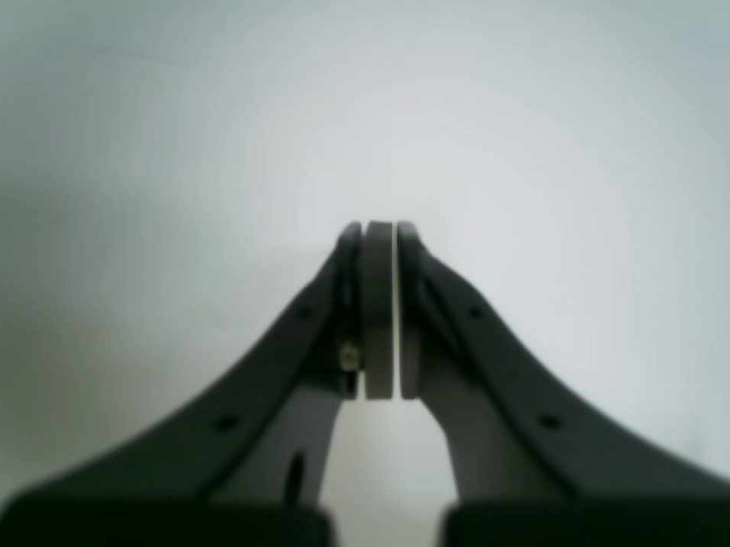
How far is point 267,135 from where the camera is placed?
188mm

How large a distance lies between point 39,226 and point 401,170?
0.510 ft

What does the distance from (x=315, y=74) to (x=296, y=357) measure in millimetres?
159

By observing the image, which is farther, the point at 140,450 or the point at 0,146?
the point at 0,146

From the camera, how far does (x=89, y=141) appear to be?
7.32 inches

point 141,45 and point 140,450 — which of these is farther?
point 141,45

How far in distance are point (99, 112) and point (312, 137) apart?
0.299ft

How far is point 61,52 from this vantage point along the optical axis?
188 mm

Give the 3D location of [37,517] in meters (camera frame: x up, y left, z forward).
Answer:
(-0.023, 0.031, 0.041)

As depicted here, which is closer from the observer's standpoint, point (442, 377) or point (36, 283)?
point (442, 377)

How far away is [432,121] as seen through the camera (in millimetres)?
192

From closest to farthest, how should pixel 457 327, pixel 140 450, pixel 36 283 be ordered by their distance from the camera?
pixel 140 450, pixel 457 327, pixel 36 283

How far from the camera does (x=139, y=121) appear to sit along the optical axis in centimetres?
18.7

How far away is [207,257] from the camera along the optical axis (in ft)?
0.605

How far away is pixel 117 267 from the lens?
0.601 ft

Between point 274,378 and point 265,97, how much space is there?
15.7cm

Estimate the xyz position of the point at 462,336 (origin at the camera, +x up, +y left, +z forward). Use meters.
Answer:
(-0.011, -0.018, 0.074)

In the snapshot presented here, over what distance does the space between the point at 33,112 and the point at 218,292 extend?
0.362 ft

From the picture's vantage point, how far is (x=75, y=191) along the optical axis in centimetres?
18.4

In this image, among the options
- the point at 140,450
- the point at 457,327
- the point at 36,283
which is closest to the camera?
the point at 140,450

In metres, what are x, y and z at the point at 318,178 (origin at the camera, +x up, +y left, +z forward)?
(0.042, 0.020, 0.188)

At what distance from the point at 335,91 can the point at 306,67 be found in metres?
0.017

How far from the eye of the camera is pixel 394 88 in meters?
0.192
